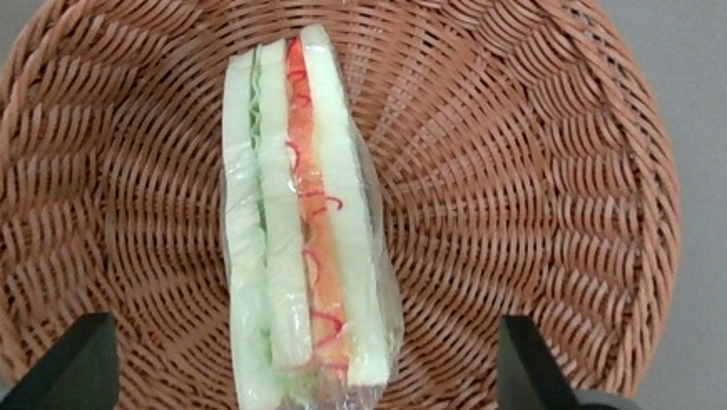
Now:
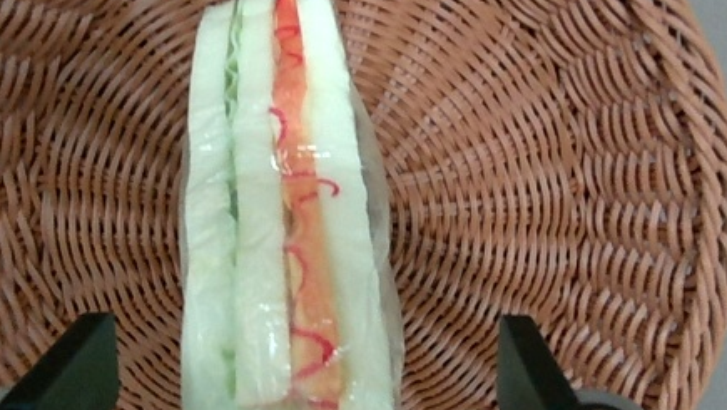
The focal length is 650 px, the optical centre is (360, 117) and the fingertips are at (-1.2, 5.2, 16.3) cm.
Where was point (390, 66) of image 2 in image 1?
[383, 95]
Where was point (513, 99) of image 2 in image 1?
[489, 116]
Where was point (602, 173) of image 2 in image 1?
[567, 174]
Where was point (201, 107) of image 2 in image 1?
[232, 143]
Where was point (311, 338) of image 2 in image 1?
[326, 318]
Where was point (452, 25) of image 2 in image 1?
[433, 59]
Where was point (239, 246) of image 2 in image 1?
[269, 252]
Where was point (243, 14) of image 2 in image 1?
[260, 62]
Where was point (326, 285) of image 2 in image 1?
[335, 278]
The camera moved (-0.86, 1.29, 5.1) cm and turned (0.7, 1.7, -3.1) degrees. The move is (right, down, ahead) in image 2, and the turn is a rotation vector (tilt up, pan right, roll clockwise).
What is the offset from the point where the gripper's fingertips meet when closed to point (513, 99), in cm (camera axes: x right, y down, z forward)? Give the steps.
Same point in image 1: (489, 116)
Lens distortion: small
With the camera's turn undone = (489, 116) rotated by (-0.7, -1.7, 3.1) degrees = (469, 130)
Disparity in x = 469 − 513 = -44 px
Pixels from centre = 469 − 360 = 109 px
Depth = (focal length × move right − pixels from centre × move ahead) ÷ disparity = (650 × (-0.86) − 109 × 5.1) ÷ (-44) = (-559 − 555.9) ÷ (-44) = -1114.9 ÷ (-44) = 25.3 cm
Right of the camera = (x − centre x) × depth ÷ focal length = (513 − 360) × 25.3 ÷ 650 = 6.0 cm
Down from the camera = (y − centre y) × depth ÷ focal length = (99 − 117) × 25.3 ÷ 650 = -0.7 cm
Offset = (right, down, depth) − fingertips = (6.0, -0.7, 25.3) − (-1.2, 5.2, 16.3) = (7.2, -5.9, 9.0) cm
Between the fingers? no
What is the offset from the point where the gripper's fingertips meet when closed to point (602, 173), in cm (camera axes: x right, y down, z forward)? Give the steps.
Same point in image 1: (567, 174)
Lens distortion: small
With the camera's turn undone = (567, 174) rotated by (-0.7, -1.7, 3.1) degrees = (543, 192)
Disparity in x = 543 − 602 = -59 px
Pixels from centre = 543 − 360 = 183 px
Depth = (focal length × move right − pixels from centre × move ahead) ÷ disparity = (650 × (-0.86) − 183 × 5.1) ÷ (-59) = (-559 − 933.3) ÷ (-59) = -1492.3 ÷ (-59) = 25.3 cm
Right of the camera = (x − centre x) × depth ÷ focal length = (602 − 360) × 25.3 ÷ 650 = 9.4 cm
Down from the camera = (y − centre y) × depth ÷ focal length = (173 − 117) × 25.3 ÷ 650 = 2.2 cm
Offset = (right, down, depth) − fingertips = (9.4, 2.2, 25.3) − (-1.2, 5.2, 16.3) = (10.6, -3.0, 9.0) cm
Between the fingers? no
